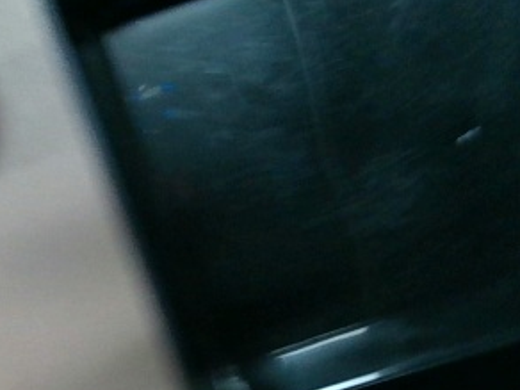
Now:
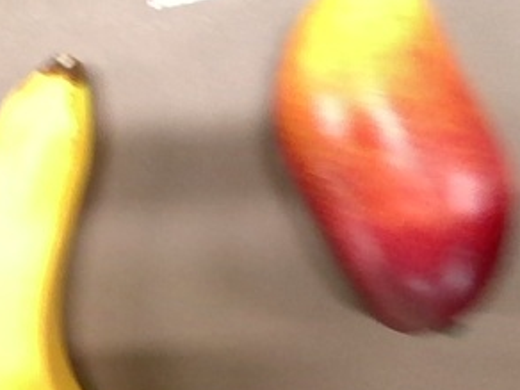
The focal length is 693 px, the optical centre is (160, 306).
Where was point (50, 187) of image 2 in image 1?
out of view
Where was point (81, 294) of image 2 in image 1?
out of view
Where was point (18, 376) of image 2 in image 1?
out of view
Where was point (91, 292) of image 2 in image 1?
out of view
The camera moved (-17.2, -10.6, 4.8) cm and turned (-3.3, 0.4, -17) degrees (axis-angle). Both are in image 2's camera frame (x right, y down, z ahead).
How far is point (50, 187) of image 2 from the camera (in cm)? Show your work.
Match in image 1: out of view, so can't triangulate
Estimated depth ~ 23.9 cm
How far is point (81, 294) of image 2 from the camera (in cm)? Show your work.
Match in image 1: out of view, so can't triangulate
Estimated depth ~ 28.8 cm
